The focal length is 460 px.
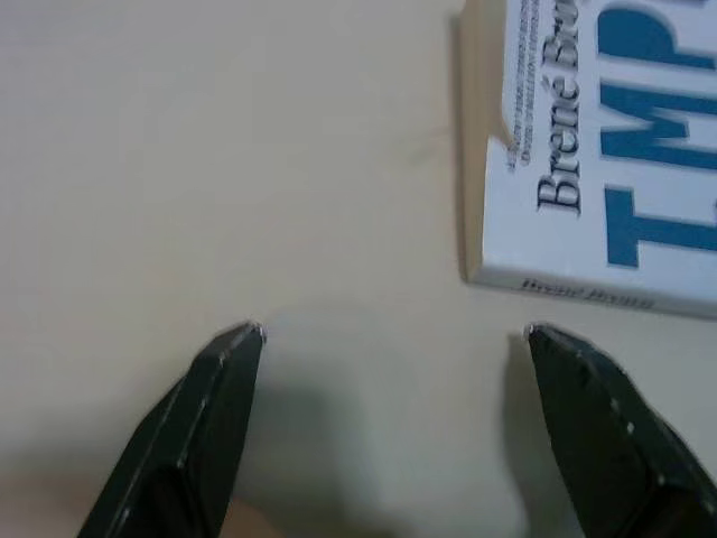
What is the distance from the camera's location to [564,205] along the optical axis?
0.119 meters

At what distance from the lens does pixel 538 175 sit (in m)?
0.121

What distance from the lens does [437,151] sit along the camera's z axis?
0.458ft

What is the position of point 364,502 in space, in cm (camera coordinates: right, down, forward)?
(0.1, 5.5, 10.5)

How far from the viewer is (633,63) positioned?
13.5 centimetres

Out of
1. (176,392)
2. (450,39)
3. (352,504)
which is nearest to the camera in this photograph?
(176,392)

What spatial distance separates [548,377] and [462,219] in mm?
52

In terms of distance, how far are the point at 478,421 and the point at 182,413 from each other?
0.232 ft

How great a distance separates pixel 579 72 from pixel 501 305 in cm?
7.3

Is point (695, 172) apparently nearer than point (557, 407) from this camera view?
No

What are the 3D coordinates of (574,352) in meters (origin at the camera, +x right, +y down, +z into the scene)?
(0.041, 0.017, 0.088)

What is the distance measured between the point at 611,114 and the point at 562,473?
9.8 cm

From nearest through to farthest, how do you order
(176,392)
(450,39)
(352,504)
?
(176,392), (352,504), (450,39)

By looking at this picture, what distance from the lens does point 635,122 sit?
12.9 centimetres

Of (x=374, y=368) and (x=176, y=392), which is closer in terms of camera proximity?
(x=176, y=392)

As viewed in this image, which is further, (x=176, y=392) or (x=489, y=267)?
(x=489, y=267)

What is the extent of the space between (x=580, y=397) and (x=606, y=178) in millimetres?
67

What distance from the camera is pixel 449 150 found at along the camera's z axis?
14.0 centimetres

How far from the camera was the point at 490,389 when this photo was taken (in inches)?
4.50

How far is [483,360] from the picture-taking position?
0.117 meters

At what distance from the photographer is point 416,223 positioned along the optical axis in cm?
13.0

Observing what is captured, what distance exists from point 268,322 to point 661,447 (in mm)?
86

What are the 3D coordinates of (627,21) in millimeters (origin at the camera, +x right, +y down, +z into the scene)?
(82, -75, 140)
